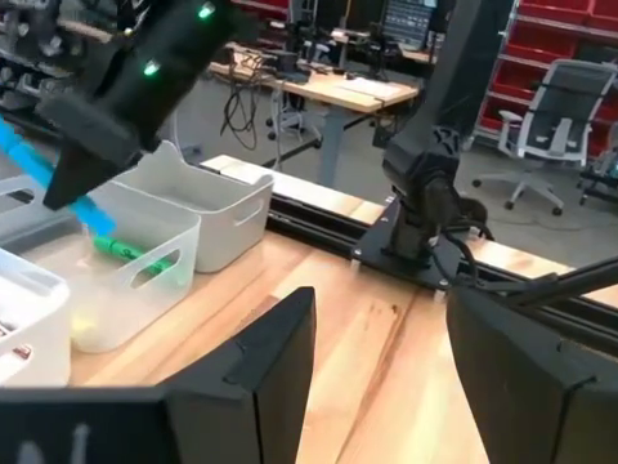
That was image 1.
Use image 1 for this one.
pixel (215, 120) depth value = 339.8 centimetres
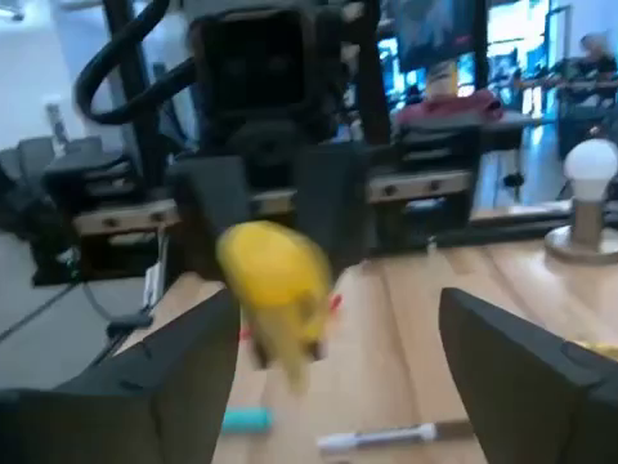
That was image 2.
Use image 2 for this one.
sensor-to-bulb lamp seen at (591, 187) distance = 53.3 centimetres
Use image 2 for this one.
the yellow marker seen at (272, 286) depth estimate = 10.9 centimetres
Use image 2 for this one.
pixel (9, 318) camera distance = 259.0 centimetres
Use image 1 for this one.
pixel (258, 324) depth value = 8.3 centimetres
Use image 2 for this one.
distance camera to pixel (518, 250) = 60.7 centimetres
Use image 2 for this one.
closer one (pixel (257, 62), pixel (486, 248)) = pixel (257, 62)
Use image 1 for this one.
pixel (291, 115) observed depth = 337.8 centimetres
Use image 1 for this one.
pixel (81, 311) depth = 31.9 centimetres
